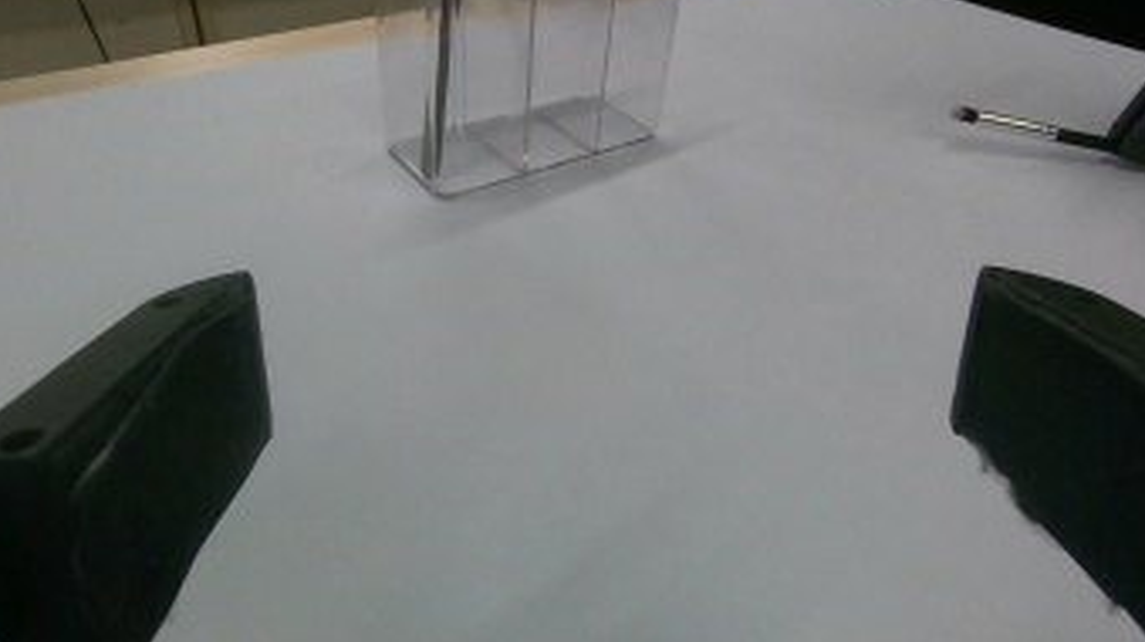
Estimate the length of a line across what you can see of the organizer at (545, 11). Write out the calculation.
Actual size ≈ 13.1 cm
Edge pixels: (379, 60), (669, 39)
Size in the image = √((669 − 379)² + (60 − 39)²) = 291 px
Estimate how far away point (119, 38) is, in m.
1.35
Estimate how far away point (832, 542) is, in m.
0.19
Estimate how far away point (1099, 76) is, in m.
0.47
